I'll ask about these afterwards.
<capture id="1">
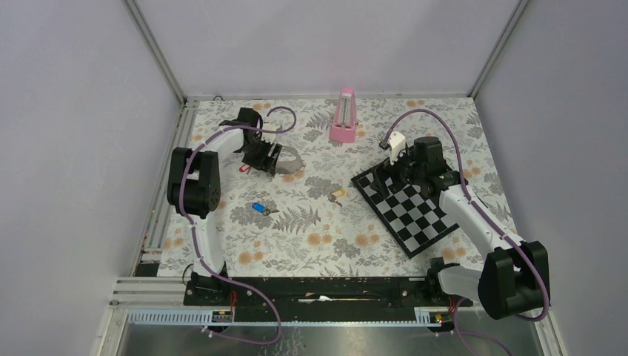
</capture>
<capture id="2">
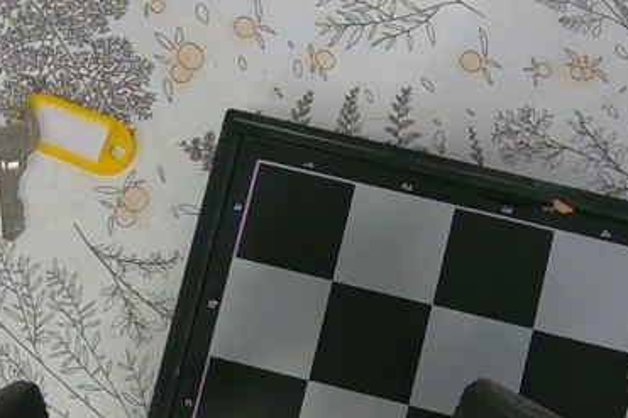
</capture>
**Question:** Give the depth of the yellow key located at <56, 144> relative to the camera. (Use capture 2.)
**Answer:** approximately 28.3 cm

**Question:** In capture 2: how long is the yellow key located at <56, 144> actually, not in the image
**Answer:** approximately 4.1 cm

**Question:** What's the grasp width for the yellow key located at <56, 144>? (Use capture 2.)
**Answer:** approximately 2.1 cm

